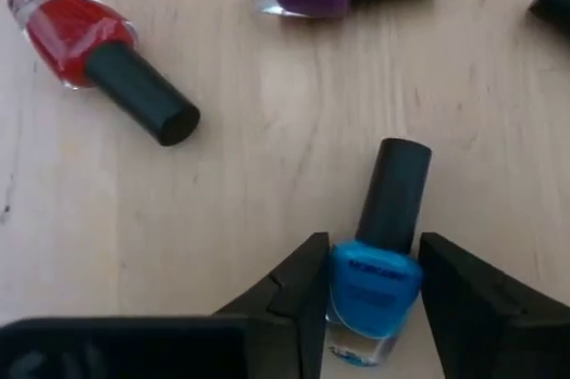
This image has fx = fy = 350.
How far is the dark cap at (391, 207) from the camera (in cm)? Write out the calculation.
Real size ≈ 2.8 cm
Edge pixels: (382, 248), (408, 141)
Size in pixels = sqrt((408 - 382)^2 + (248 - 141)^2) = 110 px
Distance from the camera = focal length * real size / size in pixels = 350 * 2.8 / 110 = 8.9 cm
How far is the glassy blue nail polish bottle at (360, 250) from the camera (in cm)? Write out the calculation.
Real size ≈ 1.9 cm
Edge pixels: (334, 248), (408, 254)
Size in pixels = sqrt((408 - 334)^2 + (254 - 248)^2) = 74 px
Distance from the camera = focal length * real size / size in pixels = 350 * 1.9 / 74 = 9.0 cm
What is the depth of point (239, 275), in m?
0.084
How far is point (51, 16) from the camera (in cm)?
9.0
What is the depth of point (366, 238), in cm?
9.0
